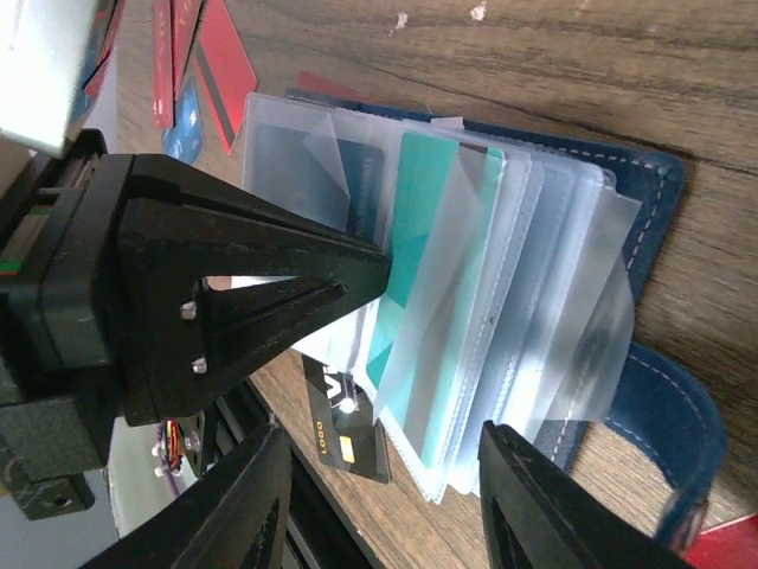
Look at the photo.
Q1. If you tore the picture into two strips with a vertical tear separating the red VIP credit card at (187, 23) from the black card at (351, 445), which strip would the black card at (351, 445) be on, the left or right strip?
A1. right

Q2. Suppose the red VIP credit card at (187, 23) was accidentally set down in the black card at (351, 445)'s spot. To return it, should it go right or left in this view?
A2. left

